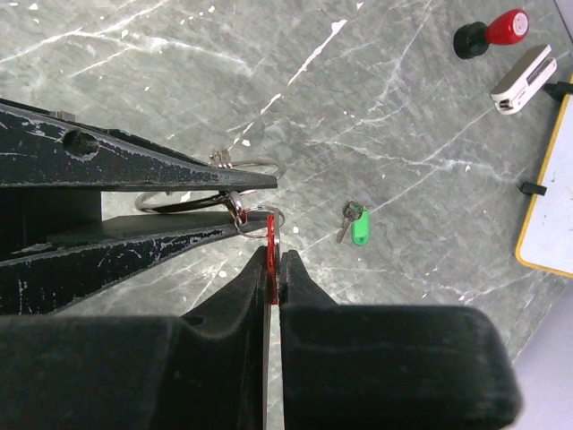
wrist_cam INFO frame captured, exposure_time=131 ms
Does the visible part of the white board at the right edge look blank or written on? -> Blank
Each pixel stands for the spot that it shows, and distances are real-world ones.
Calculate the distance from point [321, 176] to point [155, 313]. -> Best guess: 9.1 inches.
How far off is point [259, 269] from the green key at pixel [359, 226]? -> About 12.9 inches, straight-line.
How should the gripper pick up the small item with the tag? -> Pinch it gently by its flat tag
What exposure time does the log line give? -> The log line gives an exposure time of 131 ms.
Which one is more in the foreground, point [539, 132] or point [259, 269]? -> It's point [259, 269].
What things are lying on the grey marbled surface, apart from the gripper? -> Key with green tag, red-and-black knobbed object, small white-and-grey device, white board with yellow edge
Depth check: which is nearer the camera, point [24, 197] or the green key at pixel [359, 226]? -> It looks like point [24, 197] is nearer.
